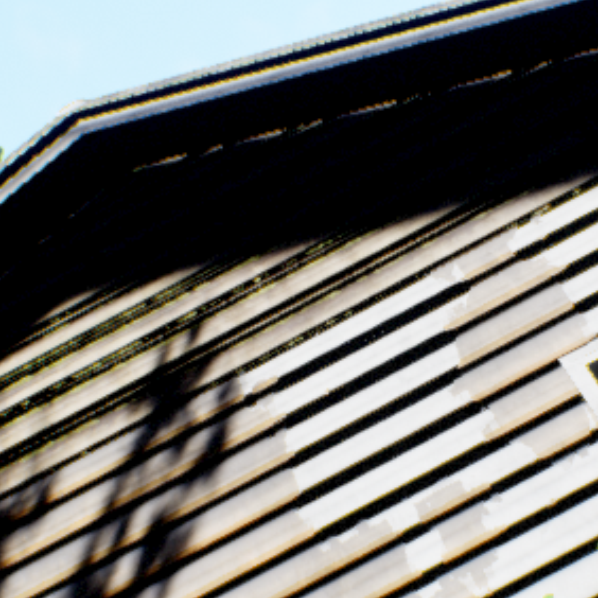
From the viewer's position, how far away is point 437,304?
13.1 feet

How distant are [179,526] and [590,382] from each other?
2.42m

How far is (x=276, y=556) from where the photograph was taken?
11.7 feet

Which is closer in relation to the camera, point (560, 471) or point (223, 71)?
point (560, 471)

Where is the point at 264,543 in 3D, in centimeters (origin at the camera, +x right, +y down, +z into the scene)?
(-18, 133, 365)

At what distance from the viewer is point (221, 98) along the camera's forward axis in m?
4.85

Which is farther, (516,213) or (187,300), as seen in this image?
(187,300)

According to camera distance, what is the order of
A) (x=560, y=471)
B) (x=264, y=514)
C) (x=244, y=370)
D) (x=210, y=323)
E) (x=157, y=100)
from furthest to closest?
(x=157, y=100)
(x=210, y=323)
(x=244, y=370)
(x=264, y=514)
(x=560, y=471)

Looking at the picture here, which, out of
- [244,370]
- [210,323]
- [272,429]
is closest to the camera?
[272,429]

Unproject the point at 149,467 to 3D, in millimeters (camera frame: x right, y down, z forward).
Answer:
(-865, 1018, 4164)

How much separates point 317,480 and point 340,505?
0.21m

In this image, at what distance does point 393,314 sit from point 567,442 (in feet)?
4.23

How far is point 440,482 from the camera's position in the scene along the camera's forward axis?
3442 millimetres

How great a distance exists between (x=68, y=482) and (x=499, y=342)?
273 centimetres

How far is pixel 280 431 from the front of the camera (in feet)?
13.0

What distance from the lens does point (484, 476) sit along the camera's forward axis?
337cm

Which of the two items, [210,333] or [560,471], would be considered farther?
[210,333]

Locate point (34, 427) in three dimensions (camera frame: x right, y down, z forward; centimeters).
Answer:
(-166, 85, 465)

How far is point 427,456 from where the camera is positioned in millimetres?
3539

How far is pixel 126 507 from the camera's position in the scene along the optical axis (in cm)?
408

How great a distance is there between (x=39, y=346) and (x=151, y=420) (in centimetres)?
116

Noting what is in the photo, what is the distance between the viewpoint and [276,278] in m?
4.54

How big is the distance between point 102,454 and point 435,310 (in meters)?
2.22
